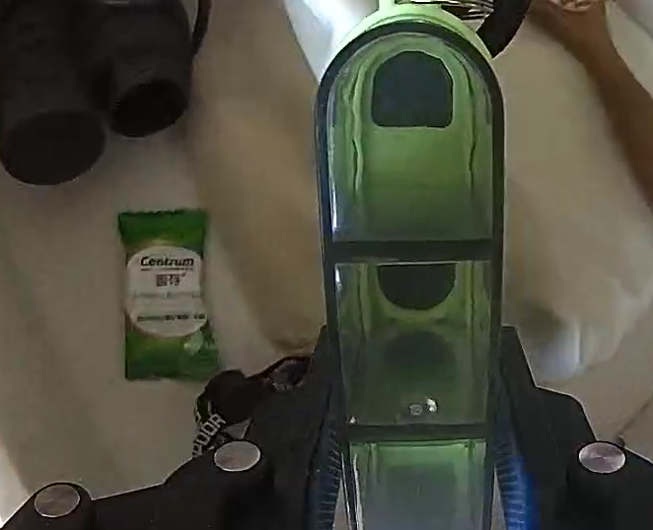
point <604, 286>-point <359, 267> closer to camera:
point <359, 267>
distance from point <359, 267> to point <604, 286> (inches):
5.1
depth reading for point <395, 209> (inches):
3.7
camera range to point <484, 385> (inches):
4.0
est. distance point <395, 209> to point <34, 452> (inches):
3.1
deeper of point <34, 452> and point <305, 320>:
point <305, 320>
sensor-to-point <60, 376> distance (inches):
6.9
